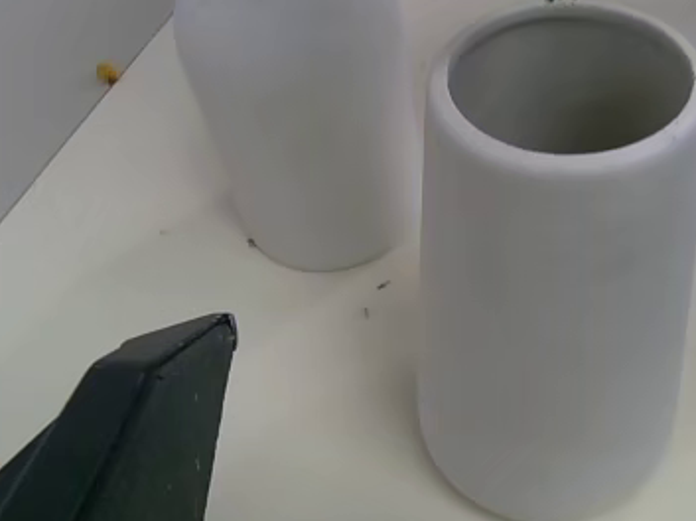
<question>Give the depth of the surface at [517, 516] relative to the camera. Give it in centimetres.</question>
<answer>21.9cm</answer>
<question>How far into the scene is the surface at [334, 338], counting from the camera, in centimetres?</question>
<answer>28.2cm</answer>
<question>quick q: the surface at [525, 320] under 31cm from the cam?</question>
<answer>Yes</answer>
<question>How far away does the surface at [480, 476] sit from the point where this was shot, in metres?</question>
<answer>0.213m</answer>
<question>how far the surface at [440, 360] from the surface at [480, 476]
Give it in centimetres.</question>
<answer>4.1cm</answer>
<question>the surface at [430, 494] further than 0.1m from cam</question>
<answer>Yes</answer>
